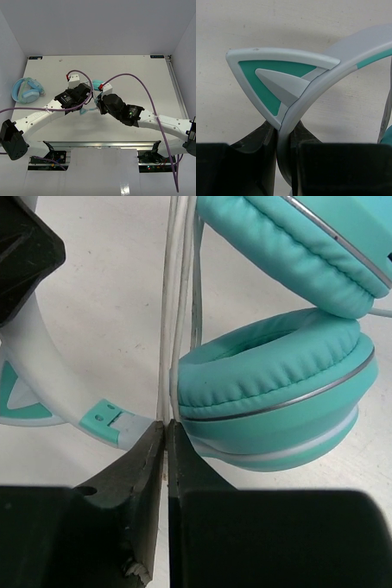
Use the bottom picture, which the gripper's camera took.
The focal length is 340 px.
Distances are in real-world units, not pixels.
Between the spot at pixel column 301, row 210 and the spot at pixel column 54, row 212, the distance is 14.6 inches.
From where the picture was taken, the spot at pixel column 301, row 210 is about 4.2 inches away.
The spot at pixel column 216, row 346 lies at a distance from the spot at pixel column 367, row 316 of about 8.7 inches.
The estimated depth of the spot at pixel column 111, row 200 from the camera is 14.9 inches.
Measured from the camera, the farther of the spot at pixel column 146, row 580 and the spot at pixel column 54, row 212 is the spot at pixel column 54, row 212.
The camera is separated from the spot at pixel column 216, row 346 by 6.7 inches.
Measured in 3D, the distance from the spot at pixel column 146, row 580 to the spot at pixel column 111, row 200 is 16.1 inches.
